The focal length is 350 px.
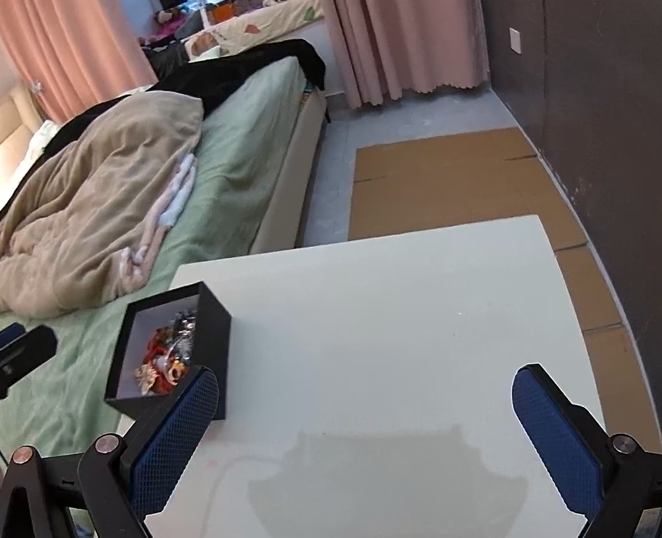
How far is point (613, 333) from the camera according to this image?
1.919 ft

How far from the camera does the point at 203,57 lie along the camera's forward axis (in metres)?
1.255

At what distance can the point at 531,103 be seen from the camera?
3.278ft

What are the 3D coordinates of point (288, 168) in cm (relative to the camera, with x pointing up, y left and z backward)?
(27.7, 12.1, -94.6)

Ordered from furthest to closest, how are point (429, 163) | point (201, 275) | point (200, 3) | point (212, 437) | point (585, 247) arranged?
point (200, 3) > point (429, 163) > point (585, 247) > point (201, 275) > point (212, 437)

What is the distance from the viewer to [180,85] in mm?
1026

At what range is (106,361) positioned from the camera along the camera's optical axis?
37.4cm

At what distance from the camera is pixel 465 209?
3.195 ft

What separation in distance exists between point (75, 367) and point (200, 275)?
0.238m

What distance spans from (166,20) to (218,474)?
2798 mm

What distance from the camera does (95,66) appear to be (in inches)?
56.84

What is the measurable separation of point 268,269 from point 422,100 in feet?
4.982

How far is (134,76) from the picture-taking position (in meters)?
1.495

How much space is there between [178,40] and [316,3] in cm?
81.8

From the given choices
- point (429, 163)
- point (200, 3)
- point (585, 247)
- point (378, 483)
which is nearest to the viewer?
point (378, 483)

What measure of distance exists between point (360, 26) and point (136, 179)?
1192 millimetres

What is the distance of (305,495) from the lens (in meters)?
0.218

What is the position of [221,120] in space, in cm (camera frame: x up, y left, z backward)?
(38.4, 29.1, -83.6)

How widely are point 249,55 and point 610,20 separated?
45.76 inches

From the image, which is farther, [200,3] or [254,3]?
[254,3]

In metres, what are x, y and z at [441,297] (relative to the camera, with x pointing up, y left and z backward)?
(-0.024, -0.095, -0.294)

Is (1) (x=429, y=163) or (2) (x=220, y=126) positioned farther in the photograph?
(1) (x=429, y=163)

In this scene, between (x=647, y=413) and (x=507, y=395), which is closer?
(x=507, y=395)
